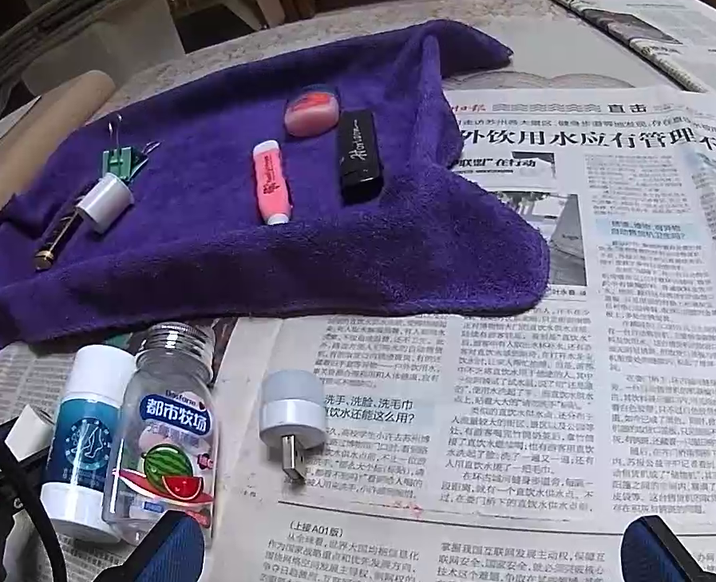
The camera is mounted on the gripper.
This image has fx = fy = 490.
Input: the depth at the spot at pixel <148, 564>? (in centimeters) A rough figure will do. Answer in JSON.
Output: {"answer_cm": 8}
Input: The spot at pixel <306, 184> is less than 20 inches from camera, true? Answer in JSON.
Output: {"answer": true}
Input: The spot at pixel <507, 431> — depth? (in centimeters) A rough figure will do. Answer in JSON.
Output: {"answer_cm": 15}
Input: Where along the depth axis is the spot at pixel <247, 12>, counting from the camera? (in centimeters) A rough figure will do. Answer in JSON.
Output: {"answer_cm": 186}
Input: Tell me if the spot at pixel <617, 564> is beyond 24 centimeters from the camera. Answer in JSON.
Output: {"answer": false}
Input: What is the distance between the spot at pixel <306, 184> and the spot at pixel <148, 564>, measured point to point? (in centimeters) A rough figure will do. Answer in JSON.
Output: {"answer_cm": 22}
